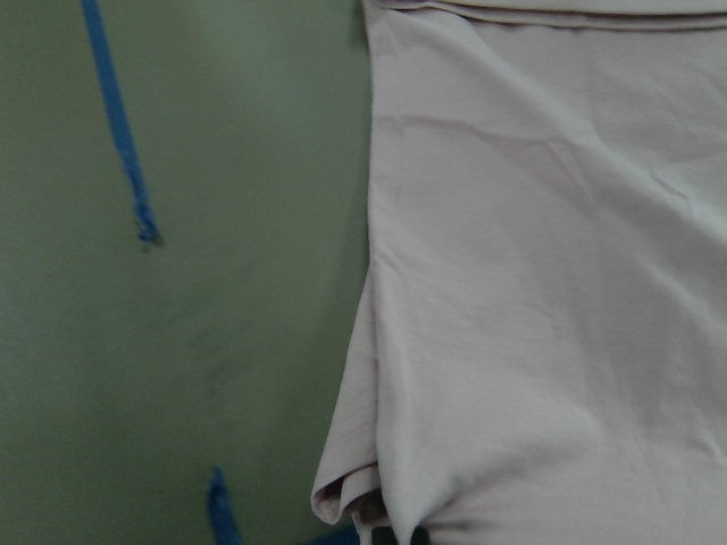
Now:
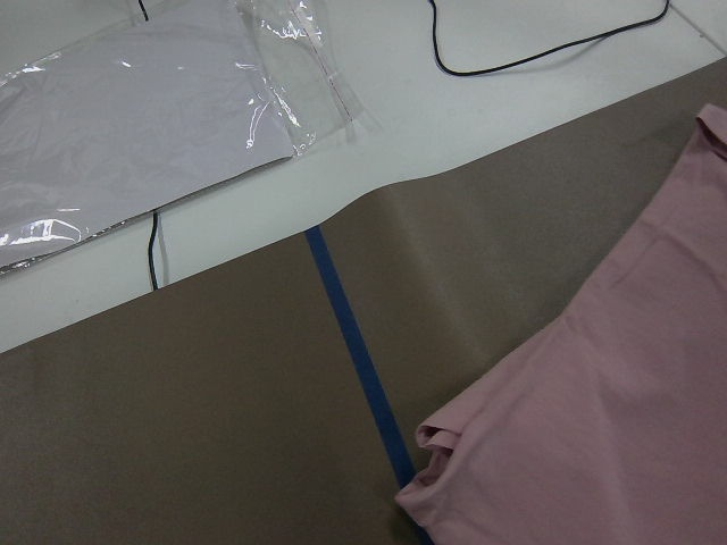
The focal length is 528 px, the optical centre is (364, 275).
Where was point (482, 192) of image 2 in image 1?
out of view
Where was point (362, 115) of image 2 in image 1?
out of view
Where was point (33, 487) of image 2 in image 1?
out of view
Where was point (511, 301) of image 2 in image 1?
out of view
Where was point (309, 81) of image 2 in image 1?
out of view
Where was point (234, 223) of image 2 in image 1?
out of view
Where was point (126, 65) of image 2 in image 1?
out of view
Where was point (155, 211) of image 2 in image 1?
out of view
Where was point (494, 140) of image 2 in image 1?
out of view
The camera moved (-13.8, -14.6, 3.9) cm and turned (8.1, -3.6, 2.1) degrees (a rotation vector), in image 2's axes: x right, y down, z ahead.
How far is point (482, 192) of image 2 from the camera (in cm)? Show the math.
Match in image 1: out of view, so can't triangulate
Estimated depth ≈ 33.4 cm
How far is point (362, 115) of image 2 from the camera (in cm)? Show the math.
Match in image 1: out of view, so can't triangulate
Estimated depth ≈ 52.7 cm
